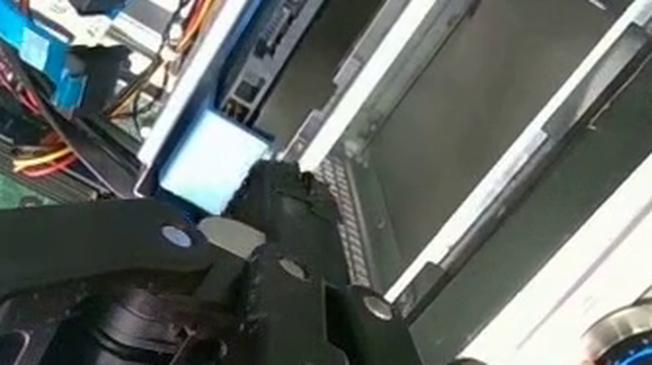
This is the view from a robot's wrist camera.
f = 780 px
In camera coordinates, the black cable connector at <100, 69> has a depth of 16.2 cm.
